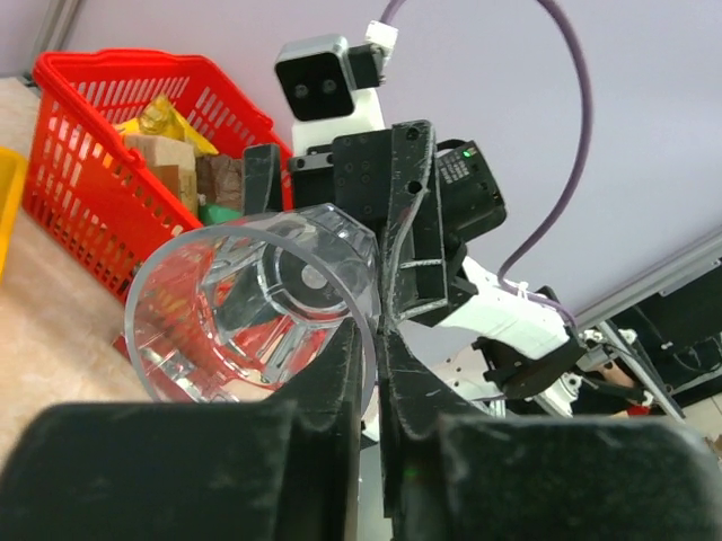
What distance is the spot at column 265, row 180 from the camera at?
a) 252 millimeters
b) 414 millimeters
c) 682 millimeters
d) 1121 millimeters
a

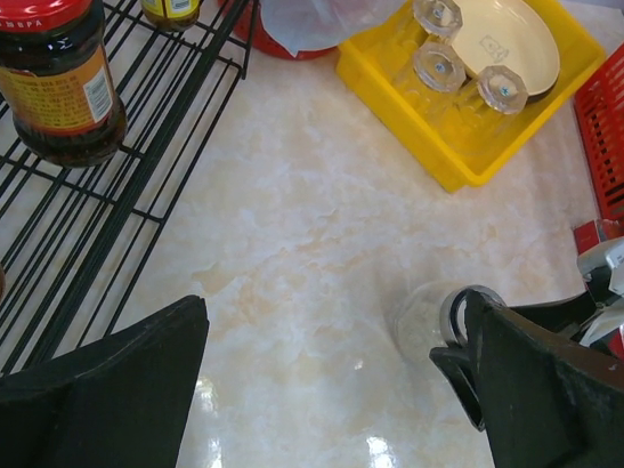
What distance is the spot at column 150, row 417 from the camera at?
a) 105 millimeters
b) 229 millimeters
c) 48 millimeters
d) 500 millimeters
a

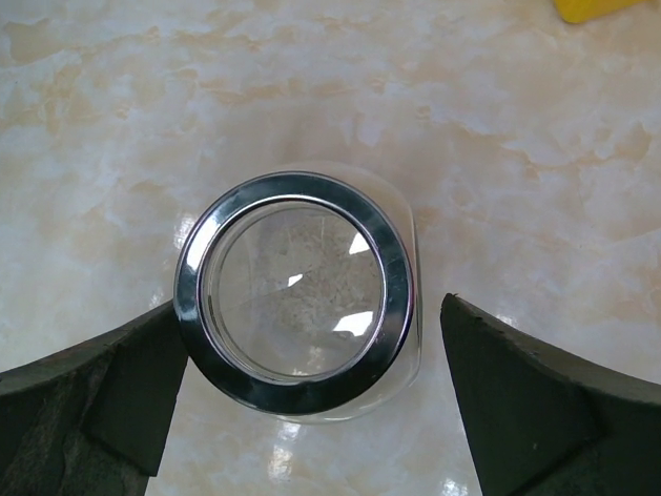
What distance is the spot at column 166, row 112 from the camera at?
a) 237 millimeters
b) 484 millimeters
a

